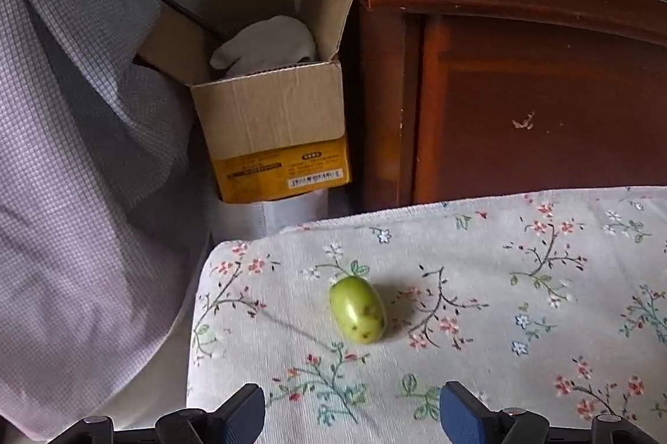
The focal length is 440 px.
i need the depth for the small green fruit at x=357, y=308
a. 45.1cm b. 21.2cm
b.
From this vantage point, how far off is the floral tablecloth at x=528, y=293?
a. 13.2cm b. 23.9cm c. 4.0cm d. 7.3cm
b.
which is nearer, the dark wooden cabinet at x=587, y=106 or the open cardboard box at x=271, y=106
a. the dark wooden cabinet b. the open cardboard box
a.
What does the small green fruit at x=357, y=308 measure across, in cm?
2.6cm
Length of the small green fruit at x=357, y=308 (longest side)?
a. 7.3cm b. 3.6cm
b.
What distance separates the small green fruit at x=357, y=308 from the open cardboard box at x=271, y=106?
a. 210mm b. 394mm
a.
